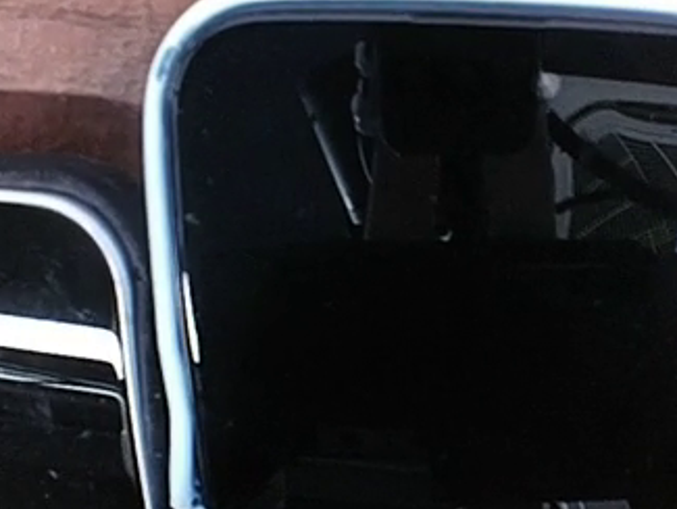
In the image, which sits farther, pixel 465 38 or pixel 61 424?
pixel 61 424

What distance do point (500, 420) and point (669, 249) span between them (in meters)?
0.030

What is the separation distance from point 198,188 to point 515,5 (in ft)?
0.136

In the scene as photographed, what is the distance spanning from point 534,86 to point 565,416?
41mm

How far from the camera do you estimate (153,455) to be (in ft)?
0.305

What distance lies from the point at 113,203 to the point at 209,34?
2.4 centimetres

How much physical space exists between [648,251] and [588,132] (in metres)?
0.016

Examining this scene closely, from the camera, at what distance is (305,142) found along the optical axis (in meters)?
0.079

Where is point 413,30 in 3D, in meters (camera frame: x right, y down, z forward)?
(0.008, -0.024, 0.073)

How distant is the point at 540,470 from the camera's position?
8.7 cm

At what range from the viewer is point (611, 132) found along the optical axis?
0.073 m

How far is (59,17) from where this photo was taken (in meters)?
0.089

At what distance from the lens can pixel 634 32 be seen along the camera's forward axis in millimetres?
69

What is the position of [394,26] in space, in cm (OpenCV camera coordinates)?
(0.6, -2.5, 7.3)

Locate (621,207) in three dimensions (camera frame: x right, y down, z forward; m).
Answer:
(0.032, -0.005, 0.076)

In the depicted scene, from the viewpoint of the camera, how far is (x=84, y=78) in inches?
3.59

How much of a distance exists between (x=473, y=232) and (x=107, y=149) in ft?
0.167

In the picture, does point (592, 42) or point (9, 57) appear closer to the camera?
point (592, 42)

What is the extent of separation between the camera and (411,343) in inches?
3.34

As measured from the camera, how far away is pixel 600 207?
0.250 feet
